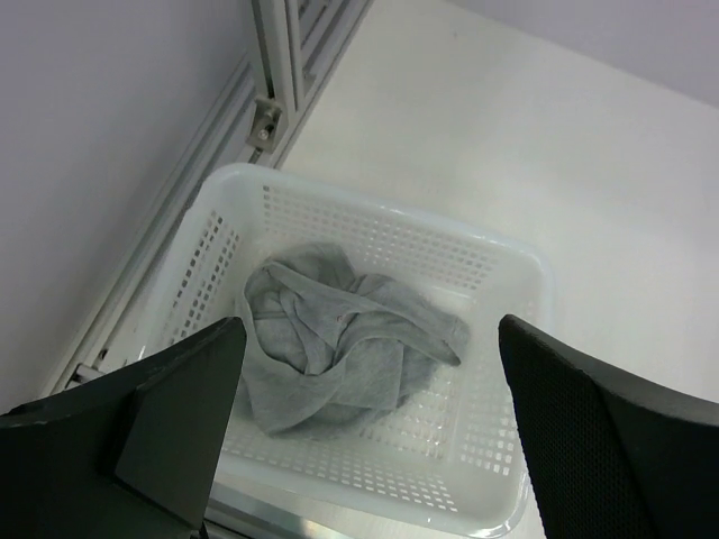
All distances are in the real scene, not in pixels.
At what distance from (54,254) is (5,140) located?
0.124m

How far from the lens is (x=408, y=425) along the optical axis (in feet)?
1.504

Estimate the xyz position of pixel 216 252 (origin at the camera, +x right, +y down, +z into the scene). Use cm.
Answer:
(-15.0, -1.8, 44.0)

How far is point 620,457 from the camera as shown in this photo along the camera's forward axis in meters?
0.075

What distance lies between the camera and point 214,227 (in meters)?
0.428

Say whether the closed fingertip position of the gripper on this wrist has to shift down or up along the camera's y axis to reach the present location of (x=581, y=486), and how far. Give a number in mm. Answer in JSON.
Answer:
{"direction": "down", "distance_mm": 26}

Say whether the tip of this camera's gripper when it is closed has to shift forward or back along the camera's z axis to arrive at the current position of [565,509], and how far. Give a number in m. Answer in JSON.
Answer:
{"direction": "back", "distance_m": 0.051}

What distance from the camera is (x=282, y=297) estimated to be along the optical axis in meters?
0.450

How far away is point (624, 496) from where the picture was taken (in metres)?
0.075

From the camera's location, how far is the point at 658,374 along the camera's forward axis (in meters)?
0.507

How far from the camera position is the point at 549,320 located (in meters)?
0.405

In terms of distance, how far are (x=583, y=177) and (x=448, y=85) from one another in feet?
0.721

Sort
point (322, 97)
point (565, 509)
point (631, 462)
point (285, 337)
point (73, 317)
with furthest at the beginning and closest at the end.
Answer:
point (322, 97) > point (73, 317) > point (285, 337) > point (565, 509) > point (631, 462)

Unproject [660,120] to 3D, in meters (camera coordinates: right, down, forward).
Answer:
(0.421, -0.214, 0.619)

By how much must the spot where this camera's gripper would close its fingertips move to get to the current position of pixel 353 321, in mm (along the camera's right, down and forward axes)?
(-13, 31, 278)

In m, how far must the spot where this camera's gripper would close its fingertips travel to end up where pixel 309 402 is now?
0.282

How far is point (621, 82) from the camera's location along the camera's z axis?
0.633 m

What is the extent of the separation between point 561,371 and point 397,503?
0.975ft

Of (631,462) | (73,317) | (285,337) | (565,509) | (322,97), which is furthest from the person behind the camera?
(322,97)

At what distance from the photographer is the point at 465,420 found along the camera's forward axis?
45.0 cm

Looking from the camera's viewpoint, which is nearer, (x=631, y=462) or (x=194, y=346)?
(x=631, y=462)

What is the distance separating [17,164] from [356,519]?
424 mm

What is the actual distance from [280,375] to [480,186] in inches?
13.32

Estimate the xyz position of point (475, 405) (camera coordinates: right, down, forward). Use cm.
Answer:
(11.2, 13.7, 44.3)

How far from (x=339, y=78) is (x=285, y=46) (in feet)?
0.629

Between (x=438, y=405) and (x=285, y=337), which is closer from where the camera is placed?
(x=285, y=337)

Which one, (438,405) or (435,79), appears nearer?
(438,405)
